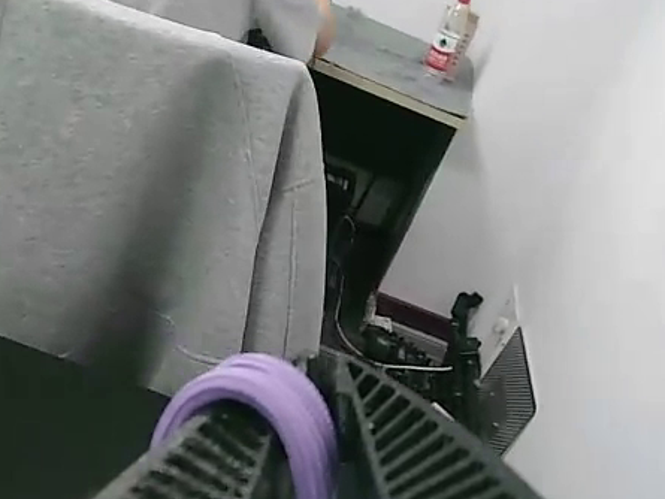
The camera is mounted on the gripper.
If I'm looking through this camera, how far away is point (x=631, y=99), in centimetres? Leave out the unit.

133.3

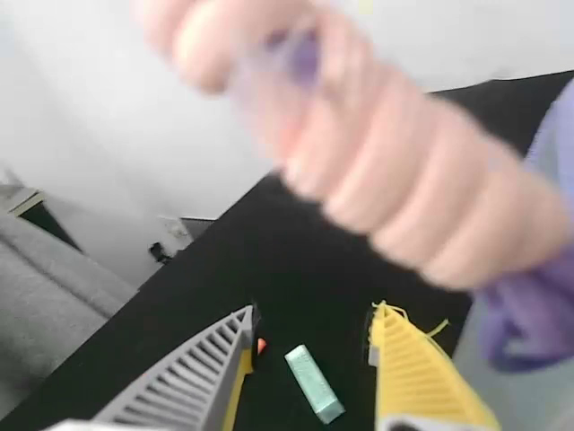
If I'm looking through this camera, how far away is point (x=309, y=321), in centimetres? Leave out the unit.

36.9

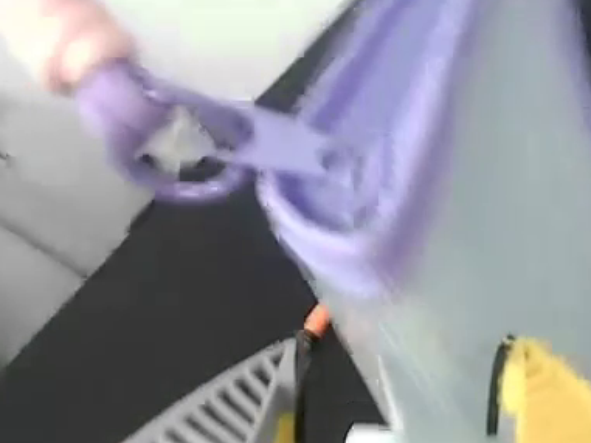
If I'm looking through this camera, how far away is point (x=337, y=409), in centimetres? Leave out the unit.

35.7

